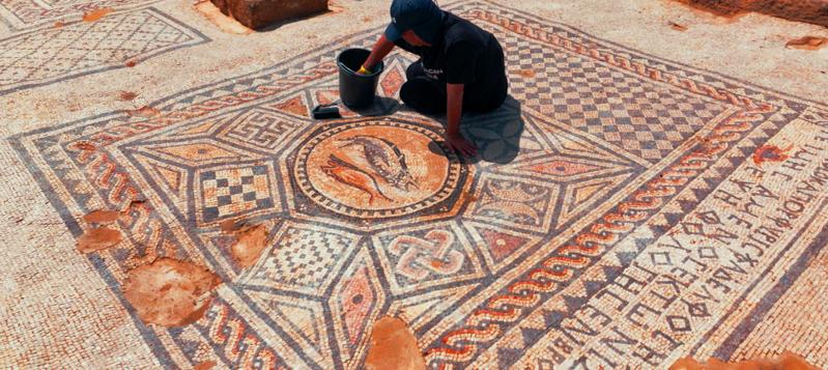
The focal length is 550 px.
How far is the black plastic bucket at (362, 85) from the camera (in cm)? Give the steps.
Opposite edges: (359, 47), (359, 110)
True size: about 36.9 cm
Size in the image = 110 - 47 = 63 px
Distance from the camera = focal length * true size / size in the image = 550 * 36.9 / 63 = 322.1 cm
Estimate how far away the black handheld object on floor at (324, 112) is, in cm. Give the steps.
Opposite edges: (311, 113), (339, 110)
True size: about 16.5 cm
Size in the image = sqrt((339 - 311)^2 + (113 - 110)^2) = 28 px
Distance from the camera = focal length * true size / size in the image = 550 * 16.5 / 28 = 324.1 cm
